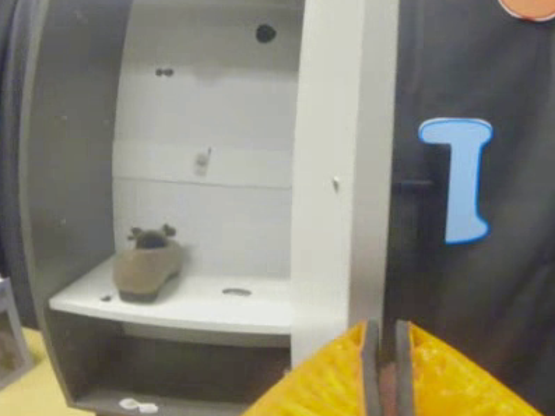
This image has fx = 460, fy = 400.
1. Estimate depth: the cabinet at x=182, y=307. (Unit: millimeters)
599 mm.
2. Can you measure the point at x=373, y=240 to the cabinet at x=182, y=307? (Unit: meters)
0.491 m.
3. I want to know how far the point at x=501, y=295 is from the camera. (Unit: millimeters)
896 mm.
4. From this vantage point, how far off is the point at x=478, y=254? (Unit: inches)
35.3 in.
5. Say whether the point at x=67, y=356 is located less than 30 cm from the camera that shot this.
Nope.
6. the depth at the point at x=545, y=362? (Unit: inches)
37.1 in.
